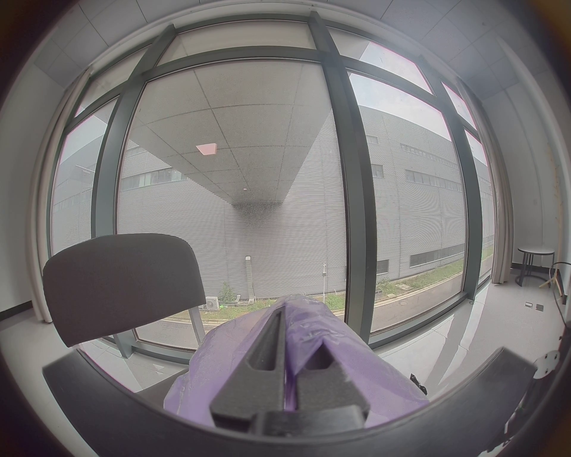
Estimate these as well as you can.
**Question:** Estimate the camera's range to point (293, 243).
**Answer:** approximately 0.775 metres

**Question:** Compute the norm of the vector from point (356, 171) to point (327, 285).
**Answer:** approximately 0.609 metres

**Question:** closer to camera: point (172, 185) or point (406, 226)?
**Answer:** point (172, 185)

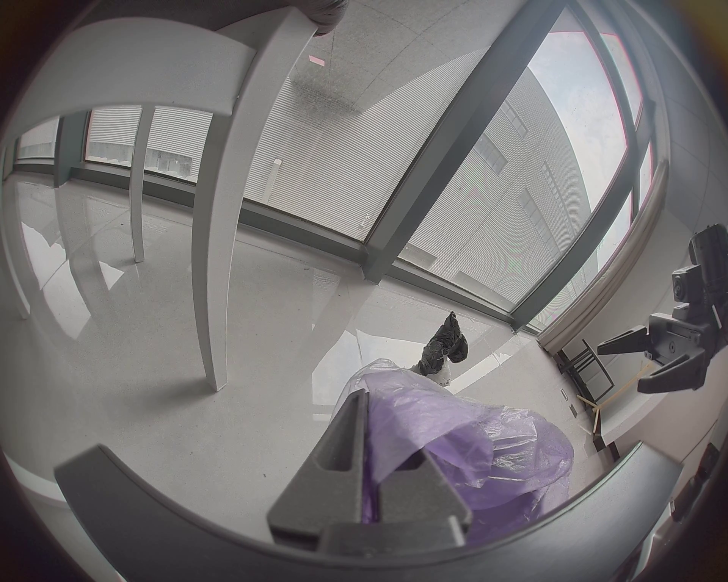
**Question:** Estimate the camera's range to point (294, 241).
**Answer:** approximately 0.671 metres

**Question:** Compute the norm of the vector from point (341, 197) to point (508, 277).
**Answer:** approximately 1.132 metres

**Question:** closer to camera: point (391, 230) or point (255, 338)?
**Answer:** point (255, 338)

